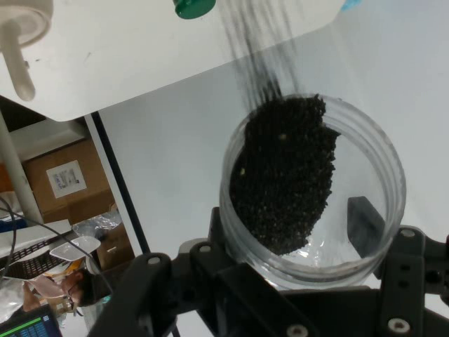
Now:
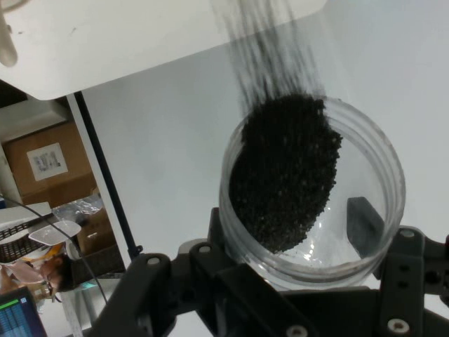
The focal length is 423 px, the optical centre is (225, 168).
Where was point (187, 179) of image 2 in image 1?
[203, 193]
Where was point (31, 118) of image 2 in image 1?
[49, 137]
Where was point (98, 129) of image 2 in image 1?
[115, 146]
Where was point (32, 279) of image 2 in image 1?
[54, 293]
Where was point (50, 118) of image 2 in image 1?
[67, 136]
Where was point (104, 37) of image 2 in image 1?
[118, 60]
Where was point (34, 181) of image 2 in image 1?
[54, 199]
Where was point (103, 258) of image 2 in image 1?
[122, 272]
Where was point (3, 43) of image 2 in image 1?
[21, 80]
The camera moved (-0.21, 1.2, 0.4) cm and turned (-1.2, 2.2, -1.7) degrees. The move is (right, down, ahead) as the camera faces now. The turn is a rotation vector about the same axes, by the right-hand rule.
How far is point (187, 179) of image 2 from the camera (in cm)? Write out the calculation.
Match in image 1: (203, 193)
Lens distortion: small
Without the rotation = (203, 193) rotated by (1.2, -2.2, 1.7) degrees = (186, 183)
Disparity in y = 183 - 179 = 4 px, too small to triangulate
Depth: about 112.2 cm
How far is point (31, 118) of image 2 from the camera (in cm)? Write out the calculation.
Match in image 1: (49, 137)
Lens distortion: small
Without the rotation = (49, 137) rotated by (1.2, -2.2, 1.7) degrees = (30, 122)
Disparity in y = 122 - 118 = 4 px, too small to triangulate
Depth: about 120.0 cm
